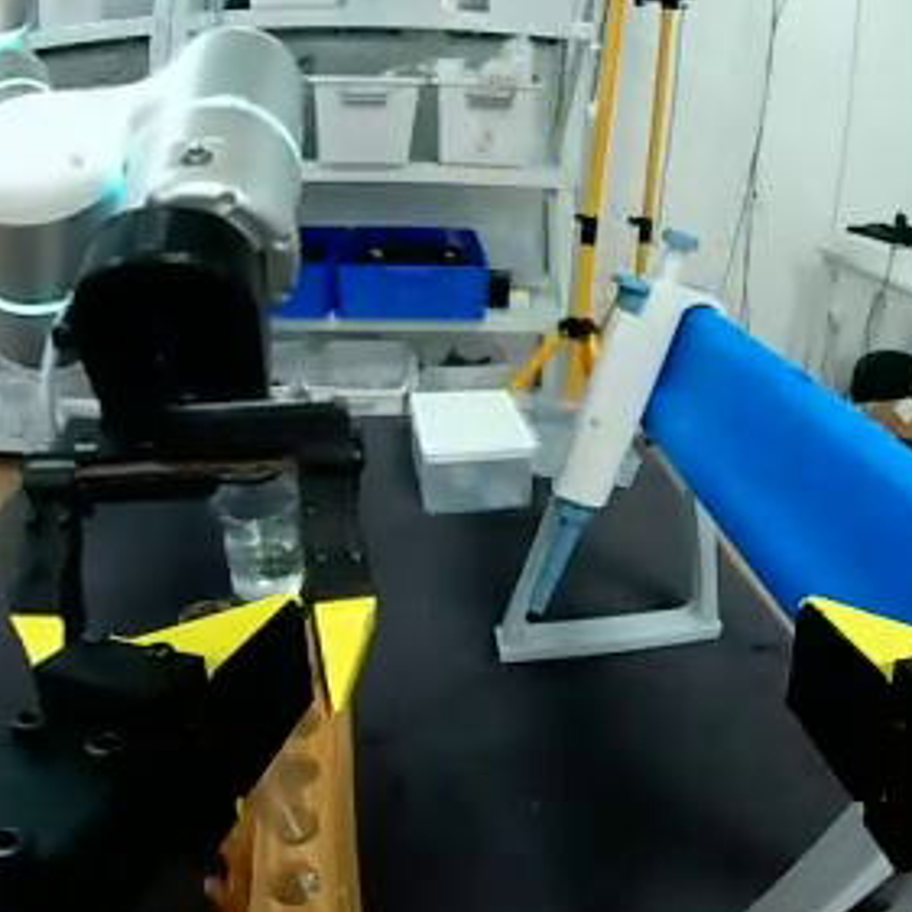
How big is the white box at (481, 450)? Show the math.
Real span ≈ 10.4 cm
Edges: (415, 454), (532, 448)
Span in pixels = √((532 − 415)² + (454 − 448)²) = 117 px
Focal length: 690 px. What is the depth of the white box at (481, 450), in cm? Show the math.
Depth = focal length × real span / span in pixels = 690 × 10.4 / 117 = 61.3 cm
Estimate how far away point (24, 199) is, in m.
0.268
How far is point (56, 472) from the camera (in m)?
0.199
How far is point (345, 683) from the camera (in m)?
0.188
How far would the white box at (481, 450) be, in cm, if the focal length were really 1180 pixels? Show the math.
Depth = focal length × real span / span in pixels = 1180 × 10.4 / 117 = 104.9 cm
